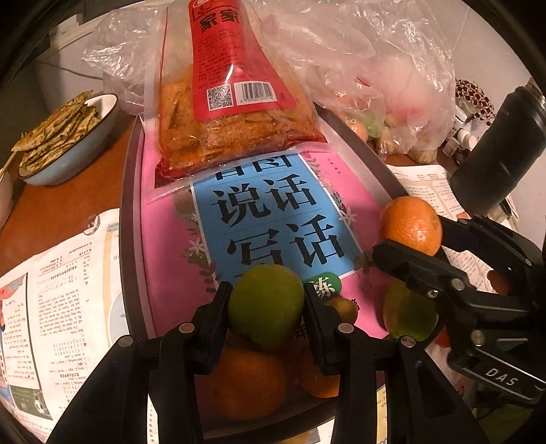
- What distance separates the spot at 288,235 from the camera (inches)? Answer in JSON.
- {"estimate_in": 6.2}
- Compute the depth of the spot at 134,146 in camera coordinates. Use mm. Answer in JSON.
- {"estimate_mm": 162}
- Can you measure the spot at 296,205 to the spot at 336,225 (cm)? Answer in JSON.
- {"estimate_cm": 3.8}
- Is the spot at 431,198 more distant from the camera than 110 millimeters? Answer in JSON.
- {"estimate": true}
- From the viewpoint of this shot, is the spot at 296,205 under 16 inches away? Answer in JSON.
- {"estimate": true}
